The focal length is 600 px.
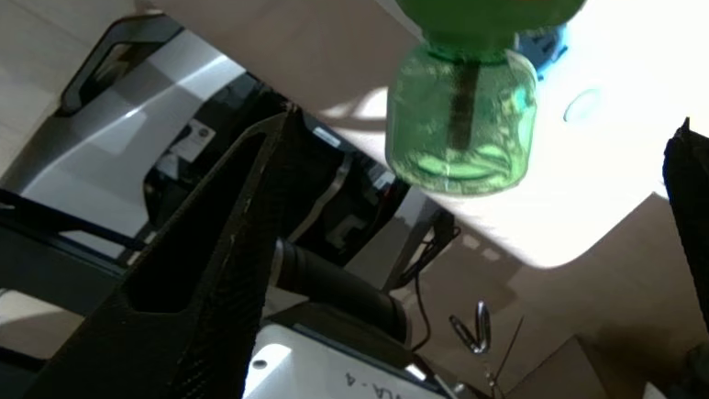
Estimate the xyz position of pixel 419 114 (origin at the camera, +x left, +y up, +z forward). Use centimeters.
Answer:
(-1.8, 2.4, 16.5)

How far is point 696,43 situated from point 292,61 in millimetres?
191

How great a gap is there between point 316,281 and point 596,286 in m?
0.95

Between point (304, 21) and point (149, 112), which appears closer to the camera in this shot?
point (304, 21)

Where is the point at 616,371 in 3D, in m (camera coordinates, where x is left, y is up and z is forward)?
(-0.606, -0.398, 1.331)

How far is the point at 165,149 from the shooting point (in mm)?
850

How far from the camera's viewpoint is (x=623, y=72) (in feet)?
0.88

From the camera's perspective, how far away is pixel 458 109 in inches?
6.27

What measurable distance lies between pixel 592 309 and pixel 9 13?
126.0 centimetres

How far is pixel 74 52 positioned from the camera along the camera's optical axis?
1.00 metres

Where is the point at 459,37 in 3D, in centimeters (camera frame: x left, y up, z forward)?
(-2.7, 4.2, 14.8)

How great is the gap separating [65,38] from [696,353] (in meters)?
1.51

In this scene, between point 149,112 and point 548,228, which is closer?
point 548,228

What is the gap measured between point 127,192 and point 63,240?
1.512ft

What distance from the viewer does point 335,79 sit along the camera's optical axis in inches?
10.17

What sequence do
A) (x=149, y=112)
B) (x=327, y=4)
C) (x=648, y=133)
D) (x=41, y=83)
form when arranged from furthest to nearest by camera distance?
(x=41, y=83)
(x=149, y=112)
(x=648, y=133)
(x=327, y=4)

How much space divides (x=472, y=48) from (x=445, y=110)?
0.062ft

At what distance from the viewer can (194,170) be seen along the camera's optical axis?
87.3 centimetres

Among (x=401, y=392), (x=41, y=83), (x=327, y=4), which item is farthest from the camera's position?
(x=41, y=83)

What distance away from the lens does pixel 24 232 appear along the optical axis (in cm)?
38.2

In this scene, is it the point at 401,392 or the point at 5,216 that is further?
the point at 401,392

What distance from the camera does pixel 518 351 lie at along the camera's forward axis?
1404mm

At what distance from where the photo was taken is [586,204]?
31.3 centimetres
